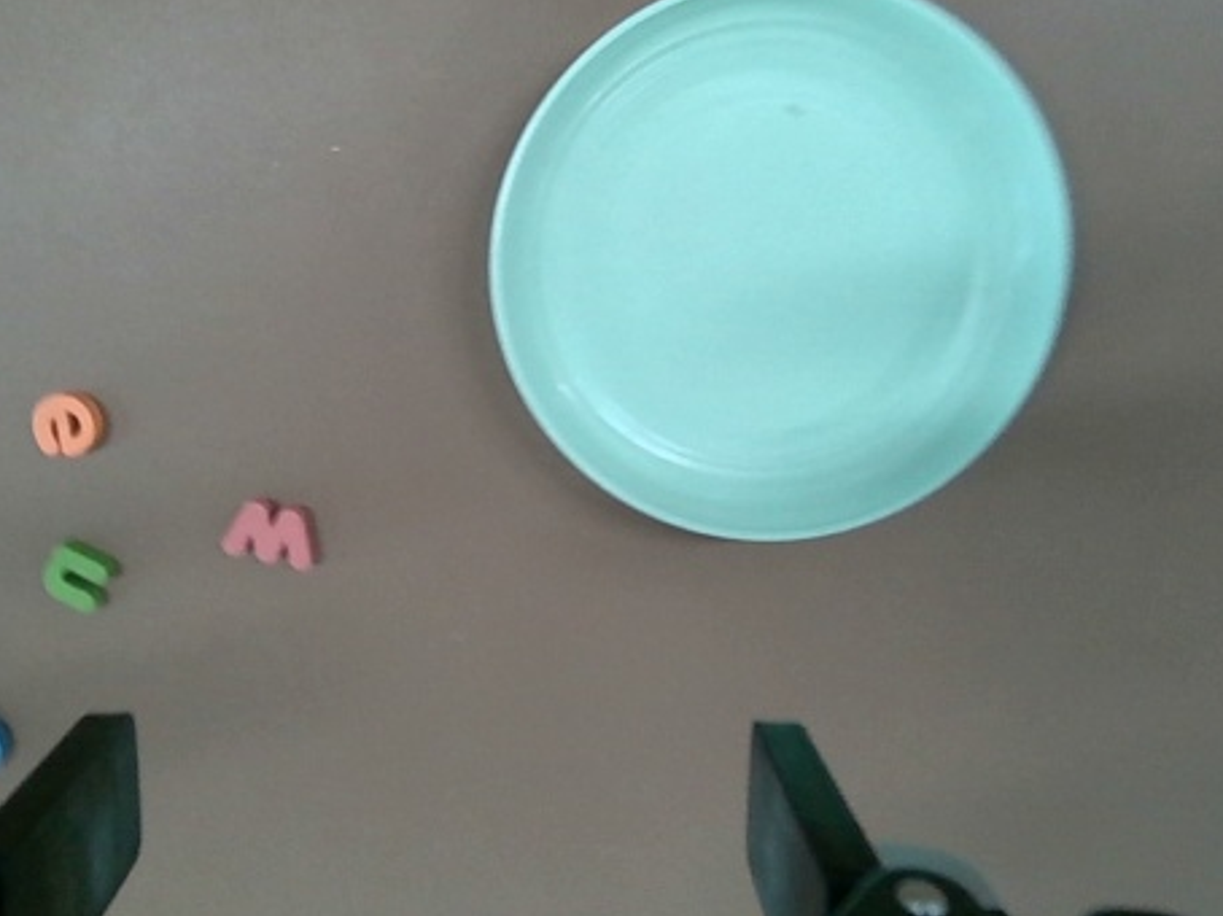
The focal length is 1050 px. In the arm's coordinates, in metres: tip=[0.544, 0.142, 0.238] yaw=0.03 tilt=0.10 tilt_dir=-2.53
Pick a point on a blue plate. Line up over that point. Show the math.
Blue plate: at (779, 233)
Where the gripper would land: (537, 414)
Gap right in the picture ≈ 0.088 m
Gap up in the picture ≈ 0.069 m
Picture right, in the arm's axes = (cos(yaw), sin(yaw)) = (cos(0.03), sin(0.03)) = (1.000, 0.030)
Picture up, in the arm's axes = (-sin(yaw), cos(yaw)) = (-0.030, 1.000)
Move = gap right × picture right + gap up × picture up = 0.088 × (1.000, 0.030) + 0.069 × (-0.030, 1.000) = (0.086, 0.072) m
Target = tip + move = (0.544, 0.142) + (0.086, 0.072) = (0.630, 0.214) m
Length of the move = √(0.086² + 0.072²) = 0.112 m
Lined up before moving (within 0.02 m)? 0.112 ≥ 0.02, so no
